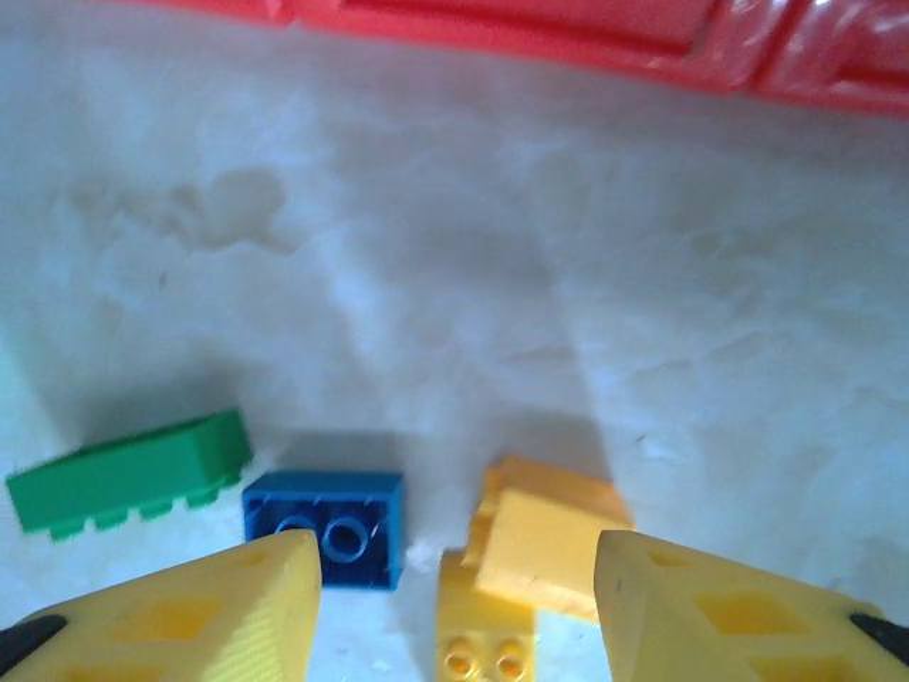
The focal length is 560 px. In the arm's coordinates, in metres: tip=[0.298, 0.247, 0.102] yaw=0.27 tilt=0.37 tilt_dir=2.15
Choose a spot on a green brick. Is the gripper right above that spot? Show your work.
Green brick: pixel (129, 476)
Going straight down, the gripper lands at: (488, 425)
Error right in the image ≈ -0.105 m
Error up in the image ≈ -0.010 m
Image right, in the arm's axes = (cos(yaw), sin(yaw)) = (cos(0.27), sin(0.27)) = (0.964, 0.267)
Image up, in the arm's axes = (-sin(yaw), cos(yaw)) = (-0.267, 0.964)
Move = error right × image right + error up × image up = -0.105 × (0.964, 0.267) + (-0.010) × (-0.267, 0.964) = (-0.099, -0.038) m
New position = tip + move = (0.298, 0.247) + (-0.099, -0.038) = (0.199, 0.209) m
Distance to move = √((-0.099)² + (-0.038)²) = 0.106 m
Lined up (within 0.02 m)? 0.106 ≥ 0.02, so no
